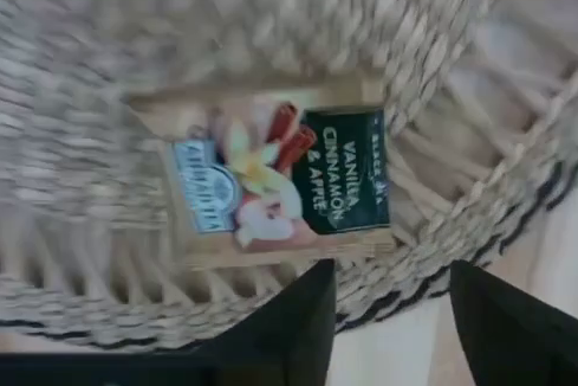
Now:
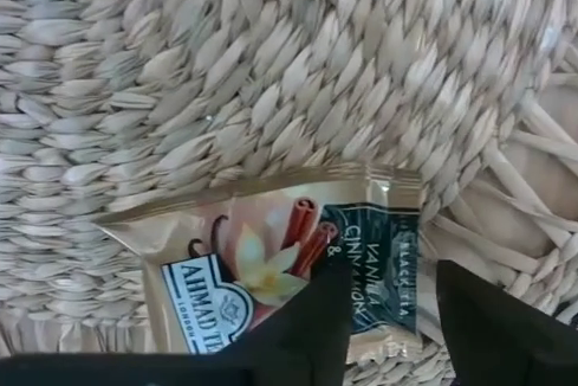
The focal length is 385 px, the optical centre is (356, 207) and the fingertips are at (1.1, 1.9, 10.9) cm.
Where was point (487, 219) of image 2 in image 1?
[448, 135]
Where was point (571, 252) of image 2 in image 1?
[515, 161]
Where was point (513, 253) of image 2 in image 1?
[470, 164]
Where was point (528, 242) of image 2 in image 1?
[481, 153]
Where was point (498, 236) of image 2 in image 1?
[457, 148]
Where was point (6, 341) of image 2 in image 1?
[47, 243]
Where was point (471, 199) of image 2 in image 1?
[431, 115]
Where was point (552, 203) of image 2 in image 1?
[497, 116]
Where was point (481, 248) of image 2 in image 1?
[444, 159]
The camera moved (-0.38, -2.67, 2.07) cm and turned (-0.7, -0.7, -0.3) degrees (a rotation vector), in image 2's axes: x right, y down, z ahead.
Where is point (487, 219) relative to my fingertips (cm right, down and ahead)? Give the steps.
Match in image 1: (448, 135)
Lens distortion: small
With the camera's turn undone = (448, 135) rotated by (0.7, 0.7, 0.3) degrees = (454, 130)
Shift in y = 130 - 219 = -89 px
Pixels from centre = 130 - 207 = -77 px
Depth = (focal length * move down - pixels from centre * move ahead) / shift = (385 * (-2.67) - (-77) * 2.07) / (-89) = (-1027.95 - (-159.39)) / (-89) = -868.56 / (-89) = 9.8 cm
Right of the camera = (x - centre x) * depth / focal length = (487 - 356) * 9.8 / 385 = 3.3 cm
Down from the camera = (y - centre y) * depth / focal length = (219 - 207) * 9.8 / 385 = 0.3 cm
From the fingertips = (right, down, depth) - fingertips = (3.3, 0.3, 9.8) - (1.1, 1.9, 10.9) = (2.2, -1.6, -1.1) cm
Between the fingers? no
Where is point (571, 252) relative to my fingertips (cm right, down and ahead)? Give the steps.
Match in image 1: (515, 161)
Lens distortion: small
With the camera's turn undone = (515, 161) rotated by (0.7, 0.7, 0.3) degrees = (521, 157)
Shift in y = 157 - 252 = -95 px
Pixels from centre = 157 - 207 = -50 px
Depth = (focal length * move down - pixels from centre * move ahead) / shift = (385 * (-2.67) - (-50) * 2.07) / (-95) = (-1027.95 - (-103.5)) / (-95) = -924.45 / (-95) = 9.7 cm
Right of the camera = (x - centre x) * depth / focal length = (571 - 356) * 9.7 / 385 = 5.4 cm
Down from the camera = (y - centre y) * depth / focal length = (252 - 207) * 9.7 / 385 = 1.1 cm
From the fingertips = (right, down, depth) - fingertips = (5.4, 1.1, 9.7) - (1.1, 1.9, 10.9) = (4.3, -0.8, -1.2) cm
Between the fingers? maybe
